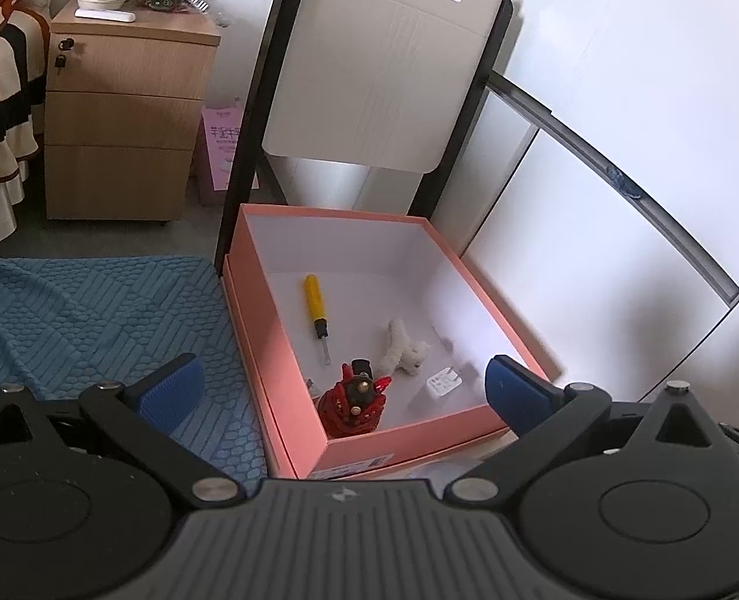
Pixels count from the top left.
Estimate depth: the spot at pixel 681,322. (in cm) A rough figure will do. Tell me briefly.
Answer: 41 cm.
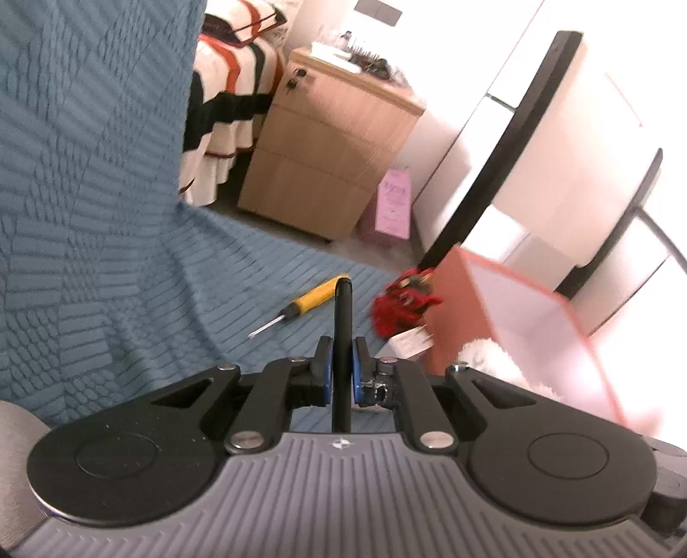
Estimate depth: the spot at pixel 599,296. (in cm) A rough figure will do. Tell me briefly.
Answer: 47 cm.
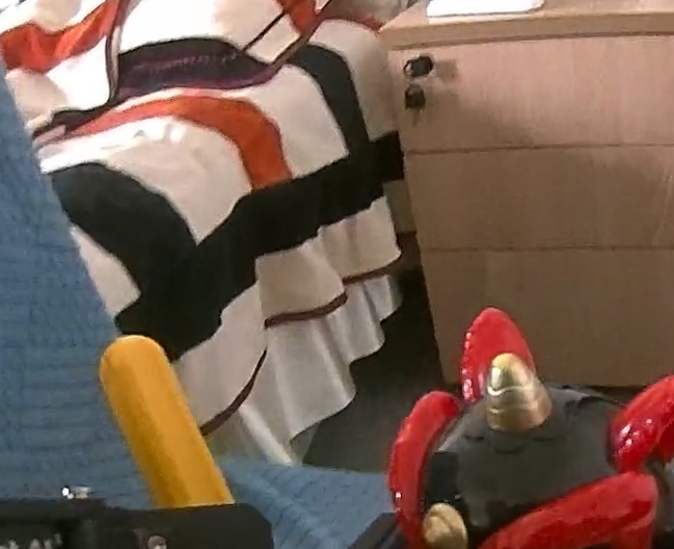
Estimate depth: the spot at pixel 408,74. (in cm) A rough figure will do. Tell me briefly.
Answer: 95 cm.
